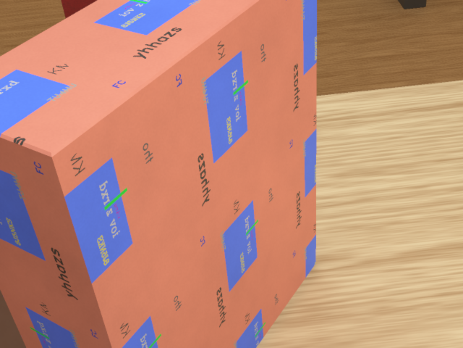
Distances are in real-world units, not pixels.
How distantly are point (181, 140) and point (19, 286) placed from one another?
85 millimetres

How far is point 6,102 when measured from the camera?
0.660ft

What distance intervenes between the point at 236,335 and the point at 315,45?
0.486 feet

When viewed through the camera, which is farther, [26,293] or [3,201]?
[26,293]

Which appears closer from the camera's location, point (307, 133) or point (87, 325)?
point (87, 325)

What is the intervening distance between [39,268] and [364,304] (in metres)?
0.209

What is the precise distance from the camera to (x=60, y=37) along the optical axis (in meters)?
0.235

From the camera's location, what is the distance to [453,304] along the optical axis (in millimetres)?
367

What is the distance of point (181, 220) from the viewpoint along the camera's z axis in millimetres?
246

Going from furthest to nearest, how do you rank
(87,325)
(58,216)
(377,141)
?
(377,141) → (87,325) → (58,216)

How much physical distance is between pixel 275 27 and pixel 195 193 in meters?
0.077

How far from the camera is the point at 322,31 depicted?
7.440 feet

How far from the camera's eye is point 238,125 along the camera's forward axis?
26.3cm

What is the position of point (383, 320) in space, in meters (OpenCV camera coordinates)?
(0.086, 0.082, 0.362)

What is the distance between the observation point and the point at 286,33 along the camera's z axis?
276 millimetres

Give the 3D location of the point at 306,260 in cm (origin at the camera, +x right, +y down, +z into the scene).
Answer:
(4.4, 5.1, 38.1)

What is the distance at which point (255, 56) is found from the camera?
25.8 centimetres

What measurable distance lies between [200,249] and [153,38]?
0.089m

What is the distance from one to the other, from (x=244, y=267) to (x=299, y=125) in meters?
0.074

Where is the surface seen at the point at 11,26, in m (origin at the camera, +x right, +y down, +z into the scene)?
(-0.859, -0.574, 2.509)

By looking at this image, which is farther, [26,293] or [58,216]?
[26,293]

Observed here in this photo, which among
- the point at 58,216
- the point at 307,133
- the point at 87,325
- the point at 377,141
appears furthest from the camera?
the point at 377,141

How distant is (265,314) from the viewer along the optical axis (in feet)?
1.146
